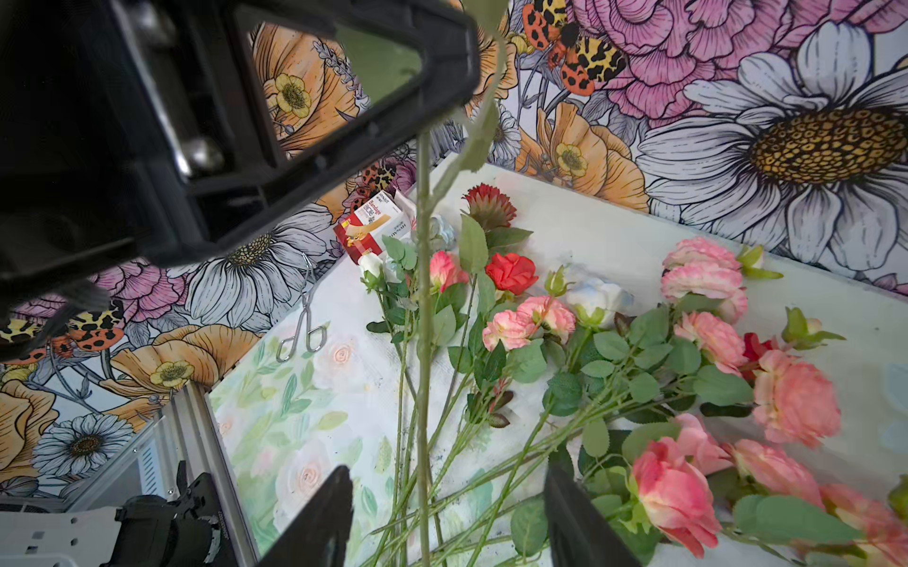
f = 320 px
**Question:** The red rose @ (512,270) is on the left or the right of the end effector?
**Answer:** right

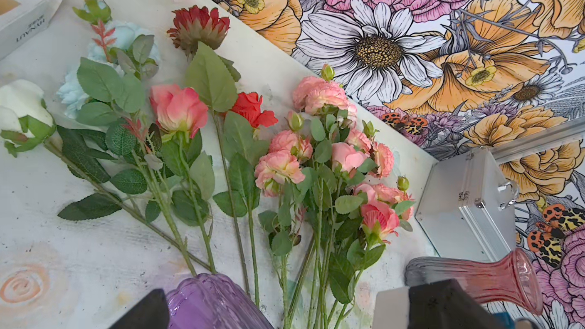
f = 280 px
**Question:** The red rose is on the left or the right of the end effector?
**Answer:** left

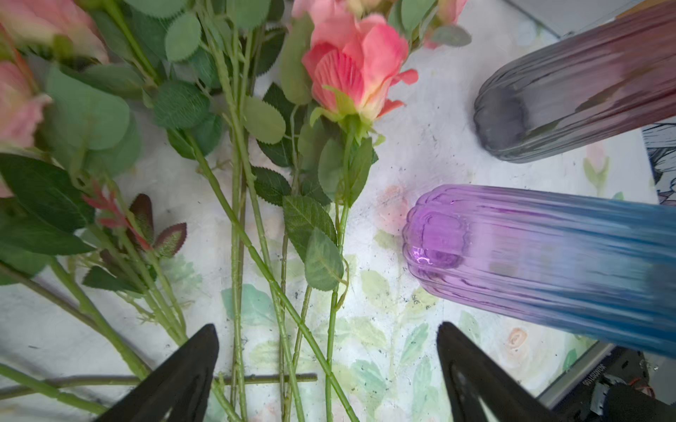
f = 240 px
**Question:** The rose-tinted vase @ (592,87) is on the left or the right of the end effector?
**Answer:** right

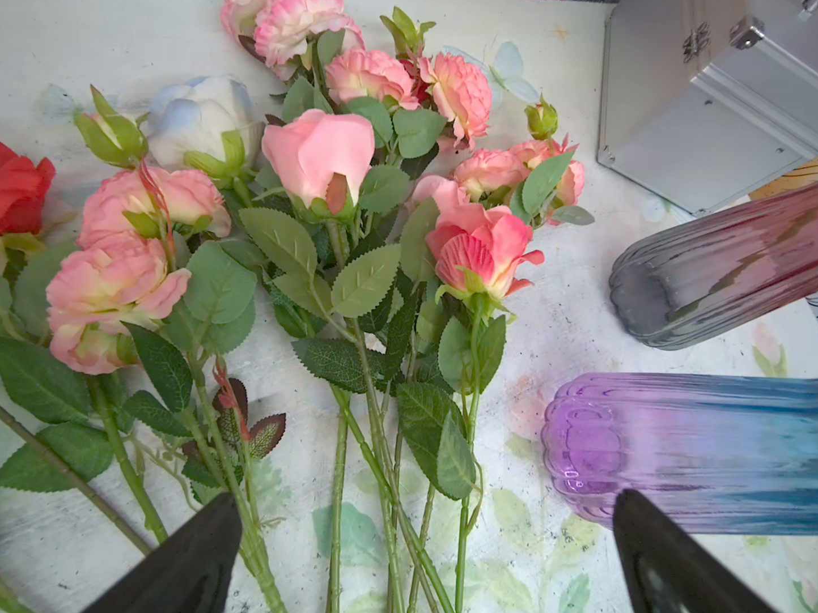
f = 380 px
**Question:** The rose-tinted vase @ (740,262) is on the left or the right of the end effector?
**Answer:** right

